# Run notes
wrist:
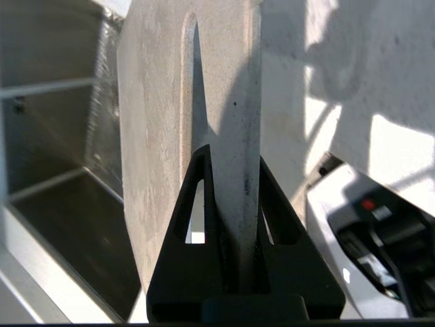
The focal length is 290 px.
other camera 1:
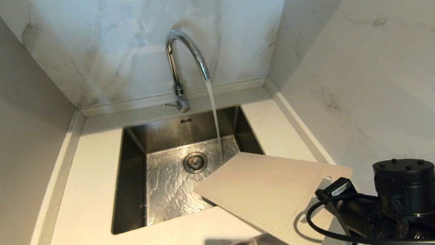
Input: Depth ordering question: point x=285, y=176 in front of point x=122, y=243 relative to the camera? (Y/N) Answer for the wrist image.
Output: Y.
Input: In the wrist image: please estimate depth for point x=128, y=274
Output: The estimated depth of point x=128, y=274 from the camera is 0.640 m.
